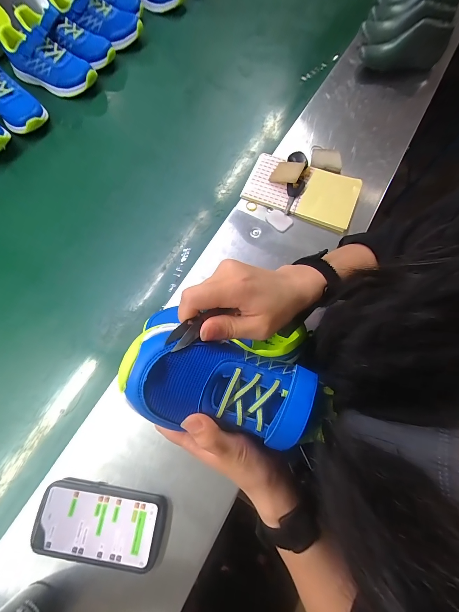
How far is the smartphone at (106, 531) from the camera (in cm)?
34.4
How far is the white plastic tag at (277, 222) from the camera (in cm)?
50.6
